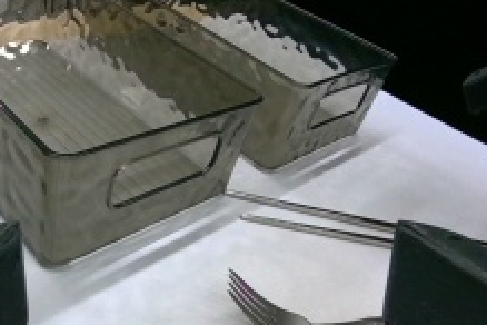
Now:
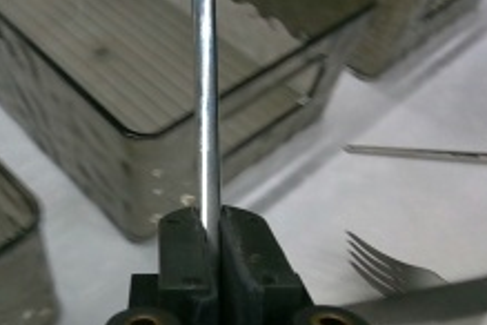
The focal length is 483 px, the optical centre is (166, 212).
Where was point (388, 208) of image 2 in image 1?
[270, 265]
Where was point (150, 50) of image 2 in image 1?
[85, 125]
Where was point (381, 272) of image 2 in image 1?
[258, 311]
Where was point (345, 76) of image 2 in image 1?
[245, 163]
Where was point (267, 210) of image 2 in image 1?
[168, 256]
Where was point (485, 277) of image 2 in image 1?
[343, 323]
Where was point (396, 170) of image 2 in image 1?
[281, 238]
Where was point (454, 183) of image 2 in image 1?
[327, 254]
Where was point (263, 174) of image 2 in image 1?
[168, 228]
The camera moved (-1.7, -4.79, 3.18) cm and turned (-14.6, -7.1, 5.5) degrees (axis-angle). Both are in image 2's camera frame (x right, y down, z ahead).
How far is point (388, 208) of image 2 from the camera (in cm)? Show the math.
Same point in image 1: (270, 265)
Lens distortion: small
With the camera's turn undone = (270, 265) rotated by (14.6, 7.1, -5.5) degrees = (335, 127)
Shift in y = 127 - 208 = -81 px
Pixels from centre = 127 - 212 = -85 px
Depth = (focal length · move down - pixels from centre · move ahead) / shift = (483 · (-4.79) - (-85) · 3.18) / (-81) = (-2313.57 - (-270.3)) / (-81) = -2043.27 / (-81) = 25.2 cm
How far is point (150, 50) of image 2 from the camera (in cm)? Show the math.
Same point in image 1: (85, 125)
Lens distortion: small
With the camera's turn undone = (85, 125) rotated by (14.6, 7.1, -5.5) degrees = (127, -3)
Shift in y = -3 - 50 = -53 px
Pixels from centre = -3 - 212 = -215 px
Depth = (focal length · move down - pixels from centre · move ahead) / shift = (483 · (-4.79) - (-215) · 3.18) / (-53) = (-2313.57 - (-683.7)) / (-53) = -1629.87 / (-53) = 30.8 cm
